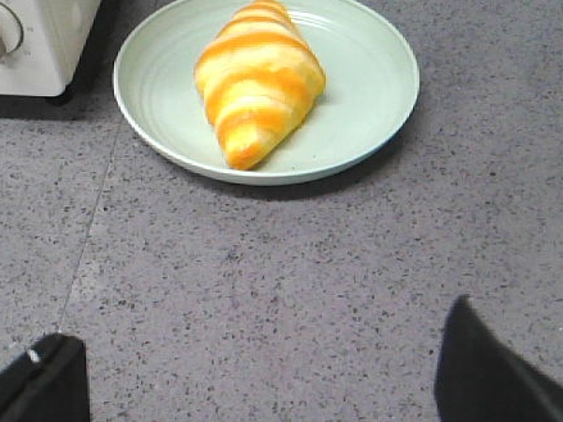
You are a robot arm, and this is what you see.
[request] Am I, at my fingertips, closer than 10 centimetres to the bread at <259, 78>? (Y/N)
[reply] N.
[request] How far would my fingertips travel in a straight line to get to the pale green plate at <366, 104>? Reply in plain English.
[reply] The distance separating the pale green plate at <366, 104> from the fingertips is 0.325 metres.
